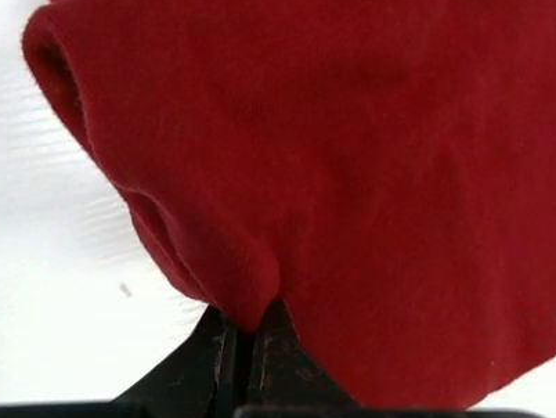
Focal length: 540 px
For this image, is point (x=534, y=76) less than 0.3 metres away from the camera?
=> yes
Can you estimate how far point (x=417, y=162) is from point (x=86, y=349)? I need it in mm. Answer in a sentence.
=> From point (x=86, y=349) to point (x=417, y=162) it is 163 millimetres.
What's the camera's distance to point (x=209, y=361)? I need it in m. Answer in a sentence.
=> Measured from the camera, point (x=209, y=361) is 0.093 metres away.
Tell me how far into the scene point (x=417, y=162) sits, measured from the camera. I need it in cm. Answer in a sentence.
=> Along the camera's viewing axis, point (x=417, y=162) is 16.5 centimetres out.
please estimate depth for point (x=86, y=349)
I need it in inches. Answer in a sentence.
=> The distance from the camera to point (x=86, y=349) is 9.2 inches.
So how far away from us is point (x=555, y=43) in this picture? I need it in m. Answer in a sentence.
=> Point (x=555, y=43) has a depth from the camera of 0.185 metres.
